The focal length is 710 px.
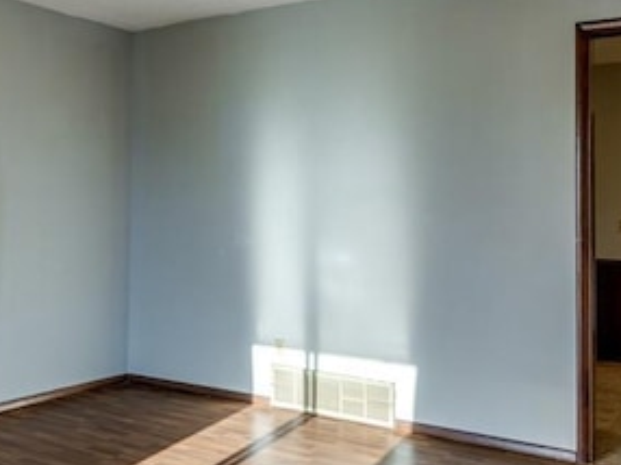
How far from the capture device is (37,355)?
15.5 feet

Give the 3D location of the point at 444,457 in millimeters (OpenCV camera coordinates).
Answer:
(684, 1138, 3574)

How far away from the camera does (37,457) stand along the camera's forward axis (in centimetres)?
371

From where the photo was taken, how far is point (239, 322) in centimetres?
473

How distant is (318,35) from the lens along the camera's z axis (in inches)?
170

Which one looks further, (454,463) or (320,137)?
(320,137)

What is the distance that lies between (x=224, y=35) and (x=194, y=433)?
2.52 meters

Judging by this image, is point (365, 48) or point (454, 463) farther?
point (365, 48)

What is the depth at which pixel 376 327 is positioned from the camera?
4127mm

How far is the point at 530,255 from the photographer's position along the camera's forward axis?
3.57 meters

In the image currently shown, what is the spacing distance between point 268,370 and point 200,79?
1995 mm

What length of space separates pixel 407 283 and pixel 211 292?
1.48 meters

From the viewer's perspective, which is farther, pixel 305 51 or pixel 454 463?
pixel 305 51

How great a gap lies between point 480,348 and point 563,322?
1.56 ft

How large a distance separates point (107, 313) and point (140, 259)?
1.44 ft

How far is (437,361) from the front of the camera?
12.8 ft

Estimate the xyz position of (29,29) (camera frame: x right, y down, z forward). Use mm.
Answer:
(-1746, -1273, 4615)

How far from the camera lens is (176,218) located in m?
5.02

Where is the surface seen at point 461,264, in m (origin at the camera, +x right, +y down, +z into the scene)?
(0.82, 0.17, 3.81)

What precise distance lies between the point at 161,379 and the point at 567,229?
9.93ft

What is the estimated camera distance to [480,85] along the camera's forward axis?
3.72 metres
